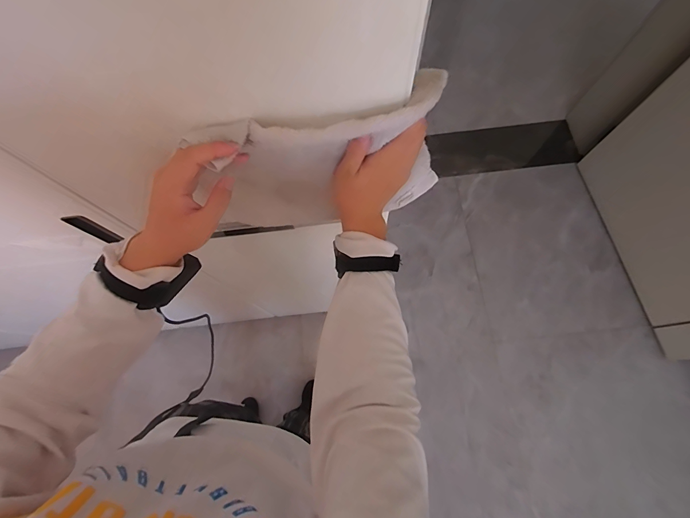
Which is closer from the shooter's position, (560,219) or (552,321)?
(552,321)

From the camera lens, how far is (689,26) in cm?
119.1

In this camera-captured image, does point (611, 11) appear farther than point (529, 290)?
Yes

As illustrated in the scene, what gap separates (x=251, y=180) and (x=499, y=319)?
1.398 m

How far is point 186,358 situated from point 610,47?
8.849 ft

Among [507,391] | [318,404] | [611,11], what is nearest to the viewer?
[318,404]

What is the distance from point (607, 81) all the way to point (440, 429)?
1716 mm

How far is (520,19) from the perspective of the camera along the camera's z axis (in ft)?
6.635

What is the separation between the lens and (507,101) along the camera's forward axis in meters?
2.017

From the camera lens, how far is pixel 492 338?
5.010ft

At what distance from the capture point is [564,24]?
192.4 centimetres

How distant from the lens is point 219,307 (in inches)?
56.00

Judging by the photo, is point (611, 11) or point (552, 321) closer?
point (552, 321)

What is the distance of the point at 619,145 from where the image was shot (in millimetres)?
1496

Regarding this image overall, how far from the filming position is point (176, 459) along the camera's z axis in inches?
15.65

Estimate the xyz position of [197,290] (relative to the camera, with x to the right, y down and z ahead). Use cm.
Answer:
(-60.6, 13.0, 138.3)

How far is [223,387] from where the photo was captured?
1.434m

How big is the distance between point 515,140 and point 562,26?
726mm

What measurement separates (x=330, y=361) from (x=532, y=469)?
1.395 meters

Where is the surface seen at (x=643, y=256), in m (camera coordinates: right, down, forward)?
(1.307, -0.009, 1.478)

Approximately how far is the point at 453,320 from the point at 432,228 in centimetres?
41.5

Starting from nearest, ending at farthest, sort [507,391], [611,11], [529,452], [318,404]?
[318,404]
[529,452]
[507,391]
[611,11]

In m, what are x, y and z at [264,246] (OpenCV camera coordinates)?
(-0.334, -0.053, 1.393)
